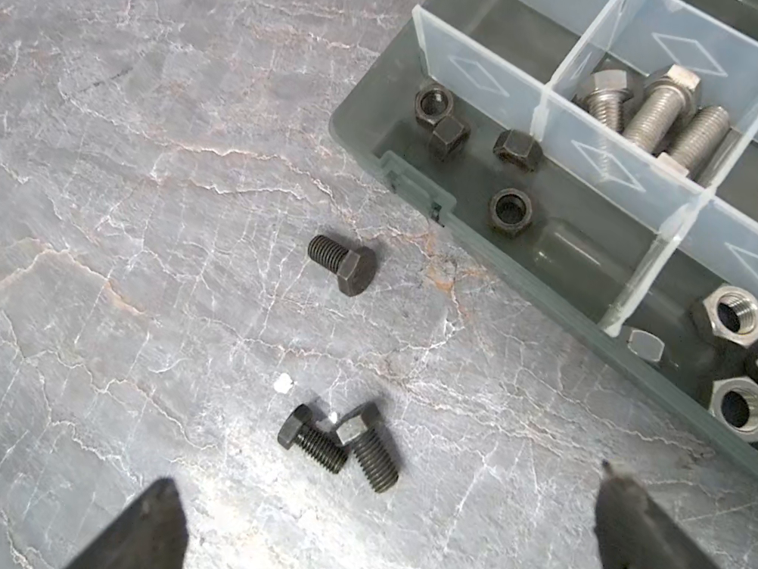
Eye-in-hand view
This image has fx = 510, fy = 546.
### What lateral correction lines the TCP up with the loose bolts at 345,263, in cm?
left: 1.9 centimeters

### How much more forward travel do the fingers need to be level with the loose bolts at 345,263, in cm?
15.2 centimeters

